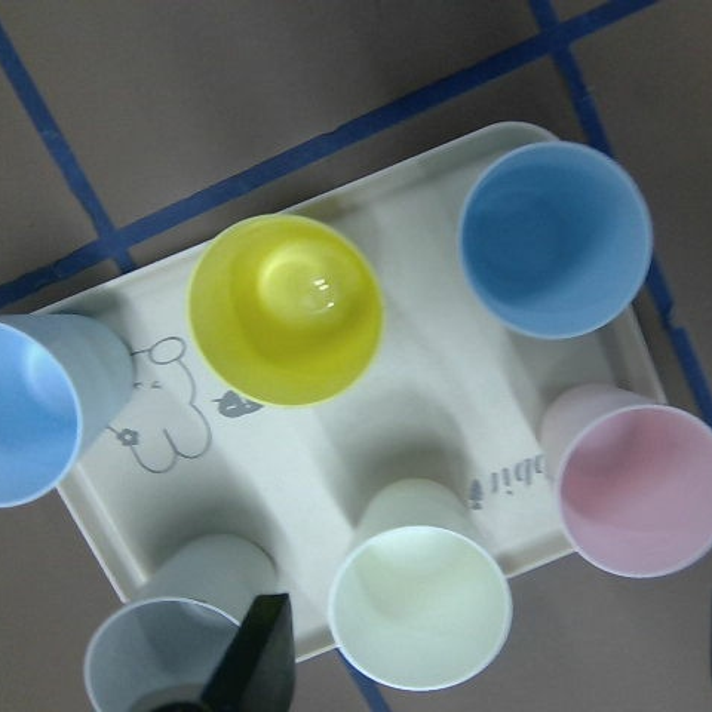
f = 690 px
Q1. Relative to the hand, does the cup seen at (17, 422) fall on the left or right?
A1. Left

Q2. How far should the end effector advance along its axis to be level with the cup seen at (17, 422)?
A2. 13.6 centimetres

